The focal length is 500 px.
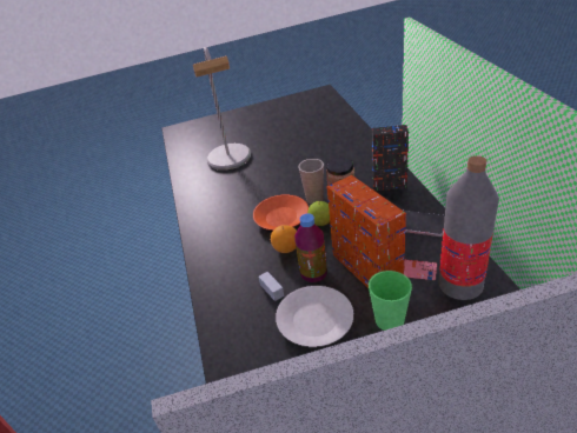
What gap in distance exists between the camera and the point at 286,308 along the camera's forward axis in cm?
106.2

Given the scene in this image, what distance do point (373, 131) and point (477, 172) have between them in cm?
43.0

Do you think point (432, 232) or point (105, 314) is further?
point (105, 314)

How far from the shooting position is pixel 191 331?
7.452 feet

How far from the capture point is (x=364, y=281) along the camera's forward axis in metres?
1.102

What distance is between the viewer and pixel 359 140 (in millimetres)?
1580

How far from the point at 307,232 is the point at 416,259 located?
273 mm

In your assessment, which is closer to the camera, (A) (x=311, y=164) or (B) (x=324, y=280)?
(B) (x=324, y=280)

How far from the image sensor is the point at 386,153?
1292 millimetres

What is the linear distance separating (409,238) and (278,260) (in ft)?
1.037

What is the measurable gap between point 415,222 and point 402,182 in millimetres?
154

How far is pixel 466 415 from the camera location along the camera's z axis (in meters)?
0.667

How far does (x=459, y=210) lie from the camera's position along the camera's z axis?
35.93 inches

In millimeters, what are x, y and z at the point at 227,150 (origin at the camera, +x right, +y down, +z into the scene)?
(-193, -212, 1571)

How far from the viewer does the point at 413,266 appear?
44.59 inches

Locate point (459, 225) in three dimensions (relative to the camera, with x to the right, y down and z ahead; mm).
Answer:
(312, 16, 932)

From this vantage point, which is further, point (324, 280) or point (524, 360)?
point (324, 280)
